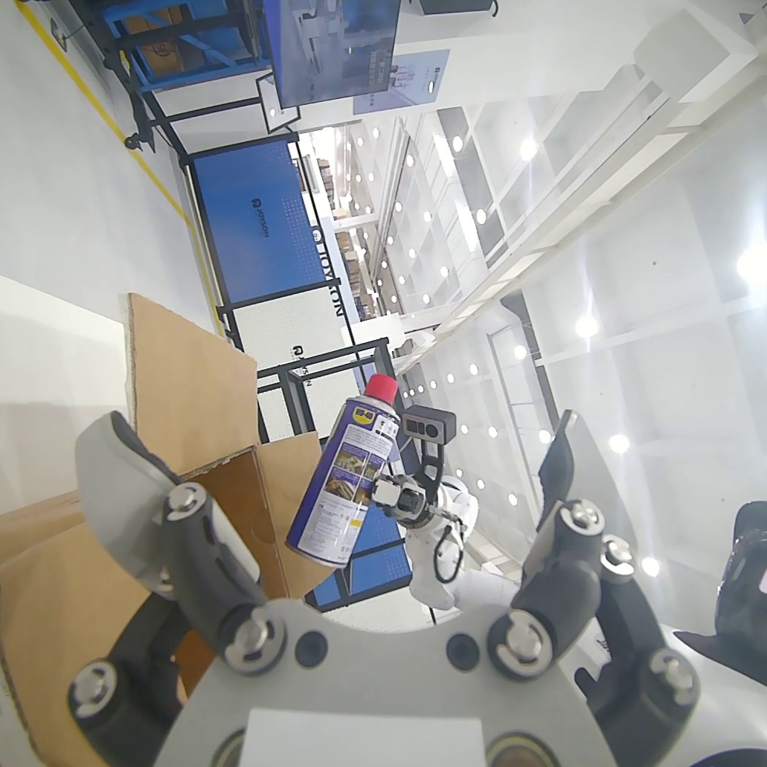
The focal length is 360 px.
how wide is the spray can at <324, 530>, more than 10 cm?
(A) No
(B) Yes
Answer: (A)
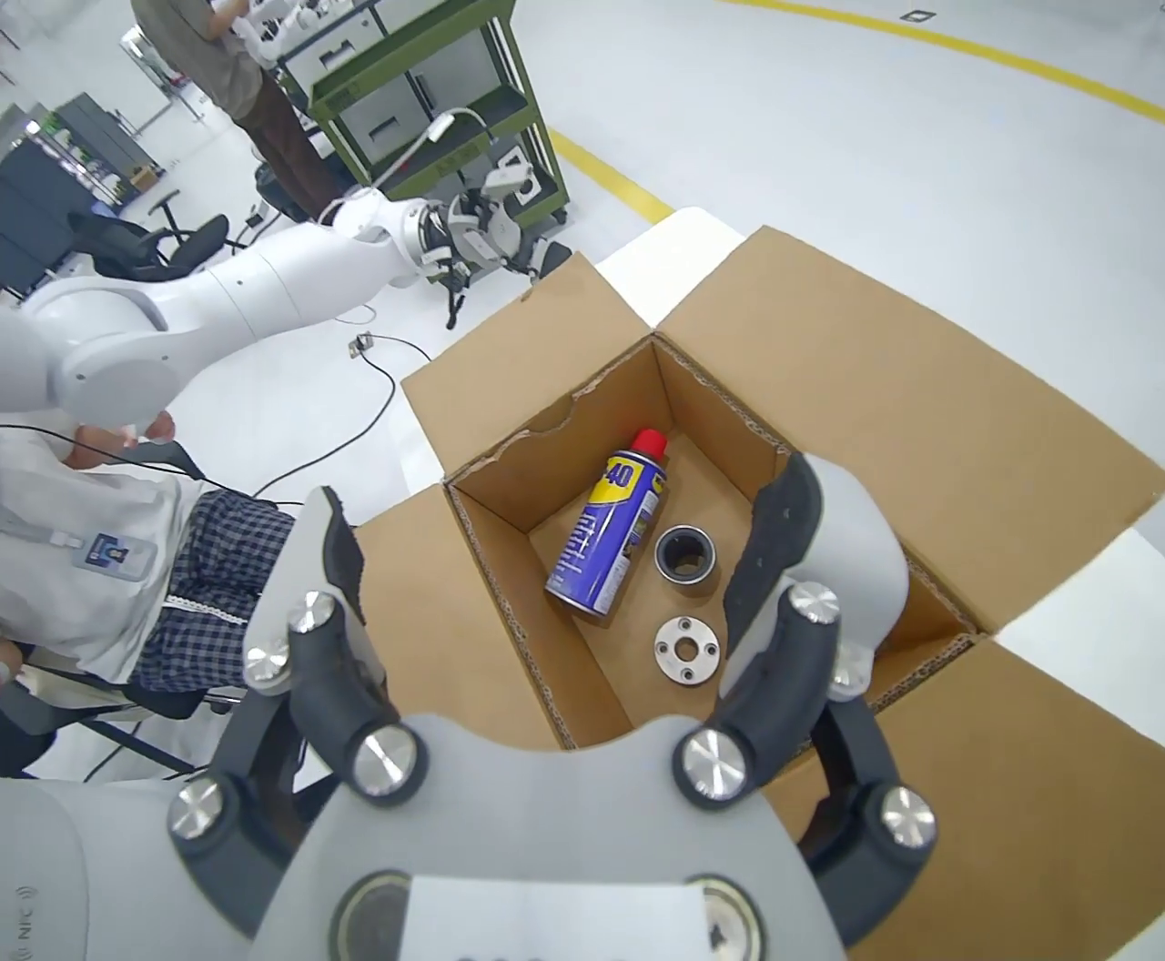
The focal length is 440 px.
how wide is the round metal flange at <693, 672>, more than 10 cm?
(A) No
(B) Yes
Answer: (A)
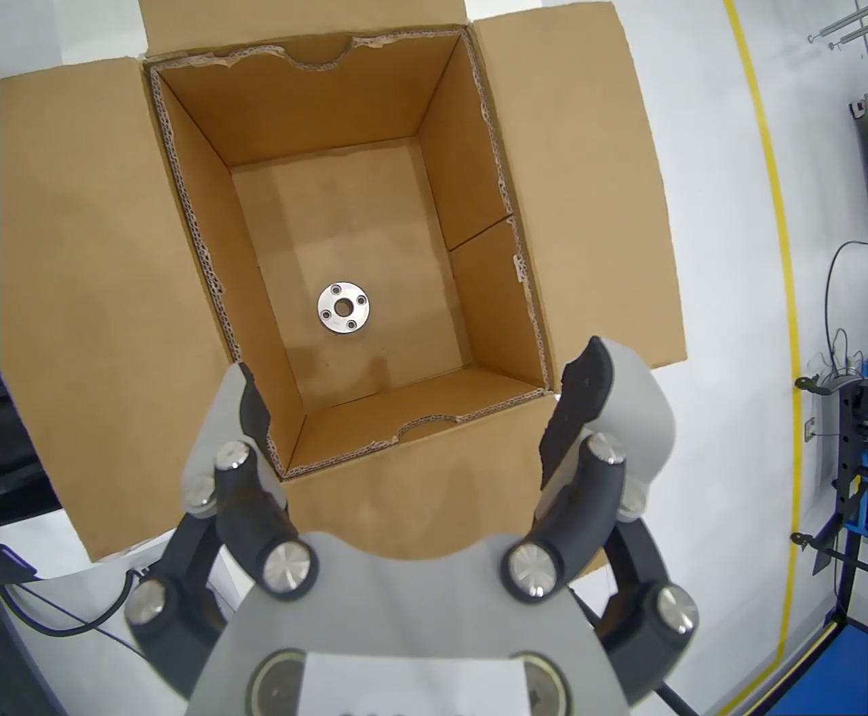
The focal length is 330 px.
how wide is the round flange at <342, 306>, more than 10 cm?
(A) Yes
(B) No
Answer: (B)
